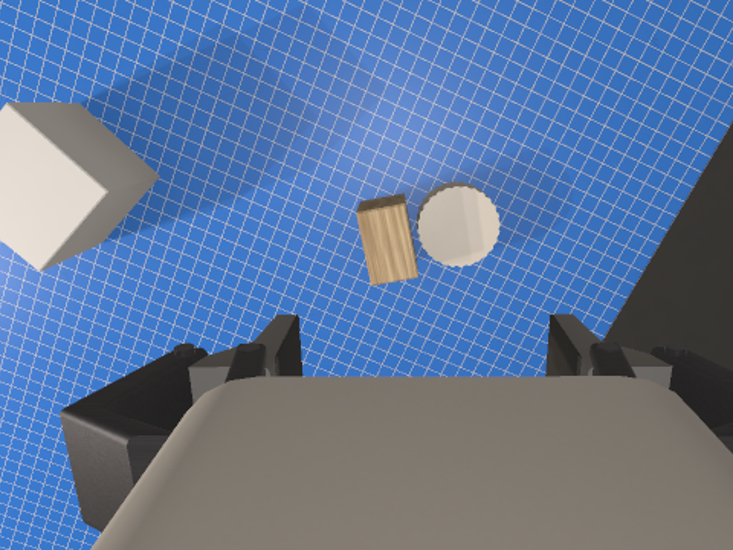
**Question:** When you look at this picture and think about how far things are from the camera, which would you say is nearer, the spot at [58, 526] or the block at [387, 239]?
**Answer:** block at [387, 239]

**Question:** Guess how far the spot at [87, 12] is from the lens. Give it in centimetres. Number only.
**Answer:** 35

**Question:** Find the distance between the block at [387, 239] and the cap at [457, 223]. Give it in centimetres. Number only.
**Answer:** 5

